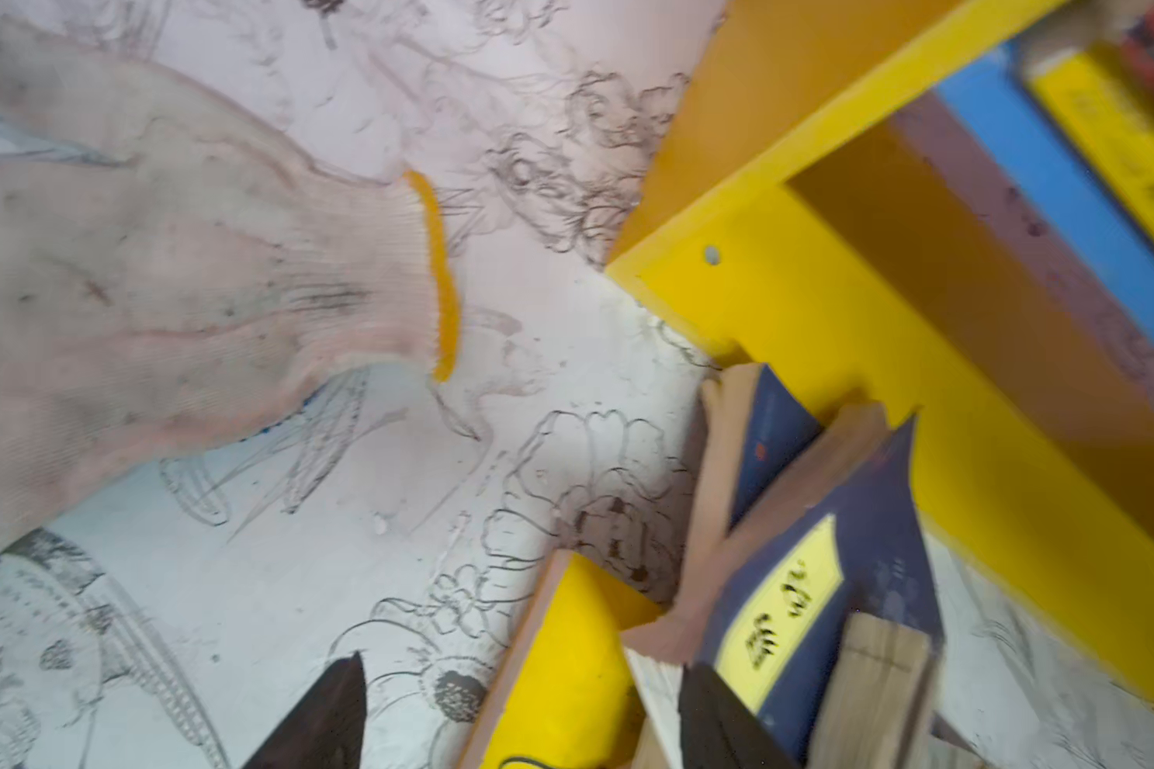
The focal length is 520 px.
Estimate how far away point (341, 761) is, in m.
0.070
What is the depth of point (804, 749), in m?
0.193
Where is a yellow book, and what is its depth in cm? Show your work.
Pixel: (557, 726)
Edge pixels: (482, 706), (617, 766)
Apparent size = sqrt((617 - 482)^2 + (766 - 706)^2) = 148 px
Real size: about 5.6 cm
Depth = focal length * real size / apparent size = 520 * 5.6 / 148 = 19.7 cm
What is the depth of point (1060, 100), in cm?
11.0
